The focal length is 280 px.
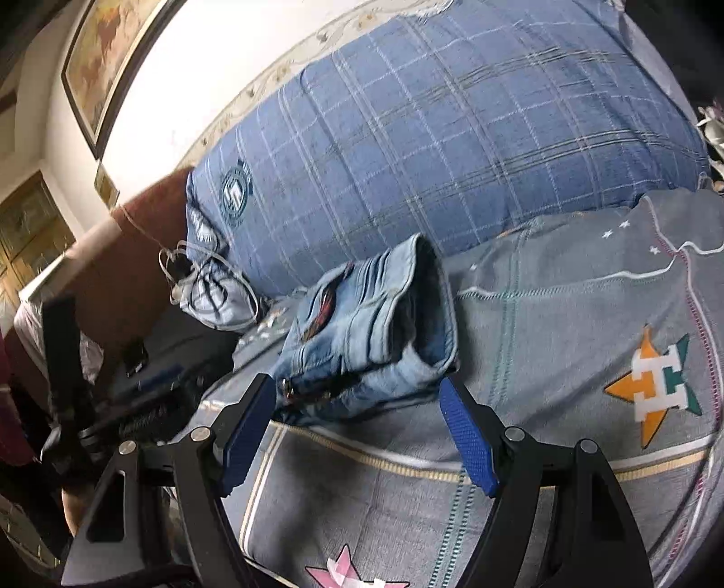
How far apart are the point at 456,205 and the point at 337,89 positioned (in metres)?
0.317

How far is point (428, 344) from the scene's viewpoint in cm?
25.6

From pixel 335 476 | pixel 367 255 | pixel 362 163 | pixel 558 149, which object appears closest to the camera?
pixel 335 476

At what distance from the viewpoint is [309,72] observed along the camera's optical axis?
0.429 metres

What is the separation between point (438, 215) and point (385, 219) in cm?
9.7

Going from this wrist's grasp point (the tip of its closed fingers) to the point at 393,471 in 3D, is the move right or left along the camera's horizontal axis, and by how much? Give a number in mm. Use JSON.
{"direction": "right", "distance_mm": 31}

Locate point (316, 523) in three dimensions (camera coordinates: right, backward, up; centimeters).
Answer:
(-3.8, -20.9, -21.2)

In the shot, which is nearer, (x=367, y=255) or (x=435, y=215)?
(x=435, y=215)

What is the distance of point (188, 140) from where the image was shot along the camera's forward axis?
0.850 meters

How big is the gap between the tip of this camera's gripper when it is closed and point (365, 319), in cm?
10.2

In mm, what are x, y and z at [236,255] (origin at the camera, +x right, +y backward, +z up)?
(-320, -695, 130)

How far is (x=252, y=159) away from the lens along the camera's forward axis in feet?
1.837

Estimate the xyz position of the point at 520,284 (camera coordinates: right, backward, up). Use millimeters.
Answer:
(195, -291, 24)

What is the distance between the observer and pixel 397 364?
8.83 inches

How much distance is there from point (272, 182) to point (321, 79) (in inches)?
9.89

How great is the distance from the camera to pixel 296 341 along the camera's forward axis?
0.341 meters

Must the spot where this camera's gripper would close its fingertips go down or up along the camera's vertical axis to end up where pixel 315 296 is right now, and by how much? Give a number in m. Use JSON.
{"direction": "up", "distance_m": 0.048}

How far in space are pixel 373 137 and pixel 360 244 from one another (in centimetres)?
20.9

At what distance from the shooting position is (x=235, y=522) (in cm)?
25.4

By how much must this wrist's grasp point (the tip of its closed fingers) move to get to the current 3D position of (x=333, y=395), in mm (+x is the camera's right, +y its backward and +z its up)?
(-25, -147, -57)

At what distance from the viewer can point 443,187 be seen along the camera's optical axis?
418mm

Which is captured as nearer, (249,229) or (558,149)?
(558,149)

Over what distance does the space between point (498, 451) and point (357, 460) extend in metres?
0.203

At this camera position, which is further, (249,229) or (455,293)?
(249,229)

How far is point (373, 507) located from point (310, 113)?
24.58 inches

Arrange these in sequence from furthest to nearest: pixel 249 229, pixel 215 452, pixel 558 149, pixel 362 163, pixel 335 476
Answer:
pixel 249 229
pixel 362 163
pixel 558 149
pixel 335 476
pixel 215 452

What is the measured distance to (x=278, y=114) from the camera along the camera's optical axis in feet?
1.600
